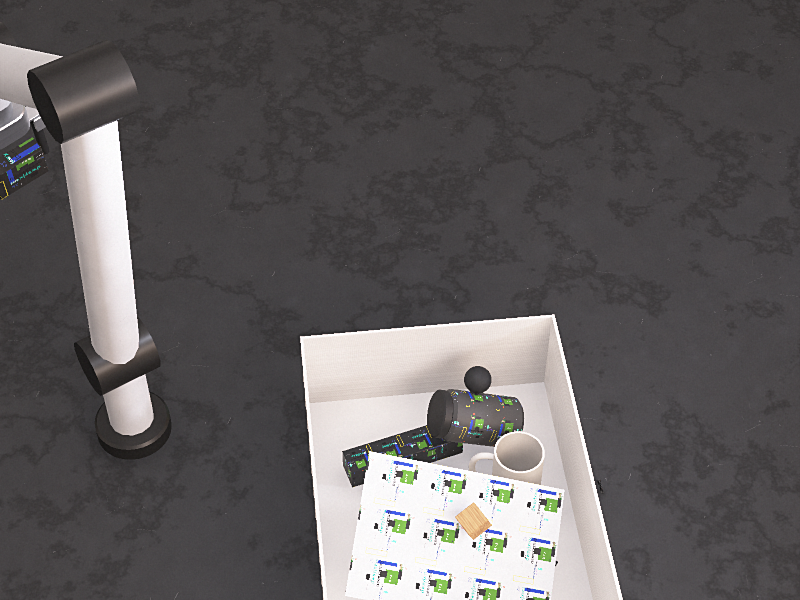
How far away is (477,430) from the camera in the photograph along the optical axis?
225.1 centimetres

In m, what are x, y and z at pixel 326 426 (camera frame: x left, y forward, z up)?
(0.119, 2.371, -0.204)

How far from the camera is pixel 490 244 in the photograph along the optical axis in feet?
8.65

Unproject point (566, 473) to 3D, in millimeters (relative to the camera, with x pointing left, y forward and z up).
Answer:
(-260, 2296, -271)

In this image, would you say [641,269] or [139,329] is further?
[641,269]

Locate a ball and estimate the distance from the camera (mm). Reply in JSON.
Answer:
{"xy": [477, 379], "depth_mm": 2253}

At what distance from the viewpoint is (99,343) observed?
2.14 meters

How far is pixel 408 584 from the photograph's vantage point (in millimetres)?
2090

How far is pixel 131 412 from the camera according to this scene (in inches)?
89.69

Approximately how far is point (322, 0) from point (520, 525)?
139.2 cm

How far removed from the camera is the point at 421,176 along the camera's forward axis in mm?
2751

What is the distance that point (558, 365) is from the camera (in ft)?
7.50

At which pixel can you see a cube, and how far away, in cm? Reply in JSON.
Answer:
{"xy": [473, 521], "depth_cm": 209.0}

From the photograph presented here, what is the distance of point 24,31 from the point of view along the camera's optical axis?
3.03 metres

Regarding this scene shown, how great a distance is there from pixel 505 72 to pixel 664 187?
1.410 ft

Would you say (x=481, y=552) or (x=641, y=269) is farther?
(x=641, y=269)

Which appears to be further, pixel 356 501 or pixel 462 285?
pixel 462 285

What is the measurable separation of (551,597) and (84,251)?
846 millimetres

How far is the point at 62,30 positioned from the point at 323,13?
53.9 cm
